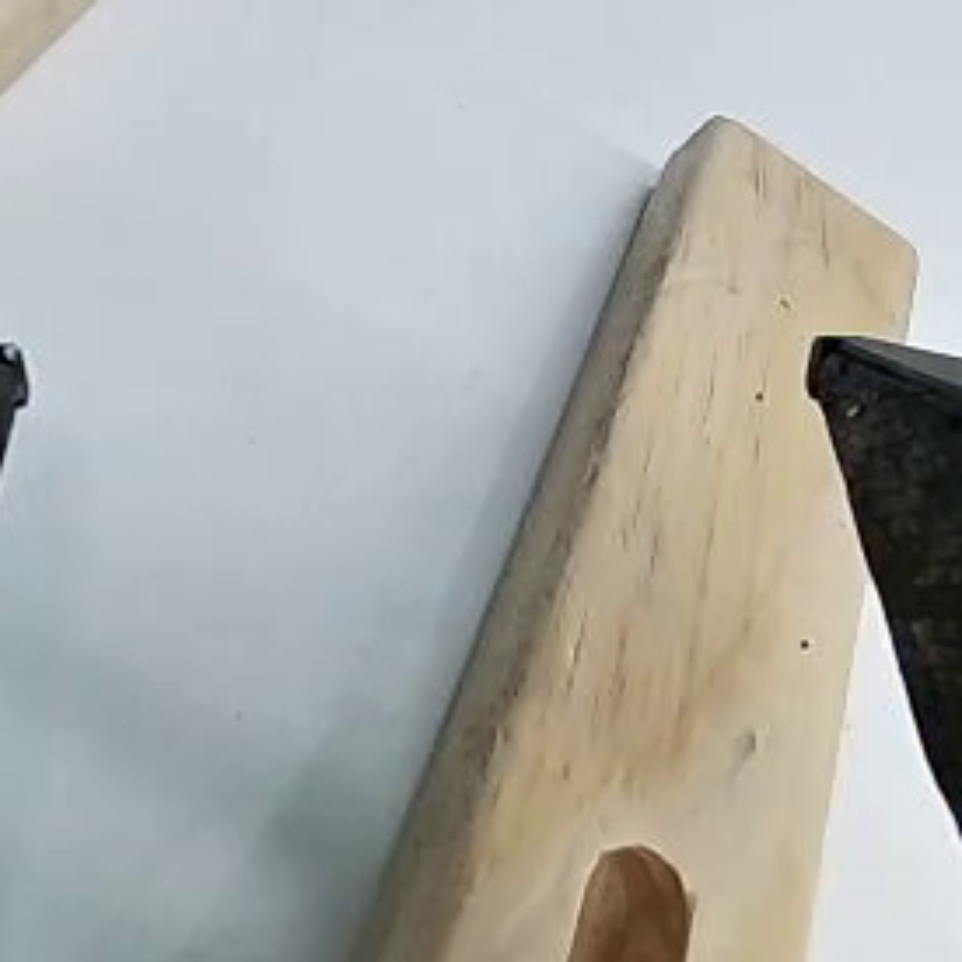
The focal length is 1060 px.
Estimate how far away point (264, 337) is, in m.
0.146
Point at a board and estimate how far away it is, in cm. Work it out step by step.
Location: (648, 697)
Endpoints: (488, 619), (834, 742)
Size in pixels = sqrt((834 - 488)^2 + (742 - 619)^2) = 367 px
Real size: about 4.0 cm
Depth = focal length * real size / size in pixels = 1060 * 4.0 / 367 = 11.6 cm
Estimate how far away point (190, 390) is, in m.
0.139
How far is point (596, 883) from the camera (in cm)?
10.5
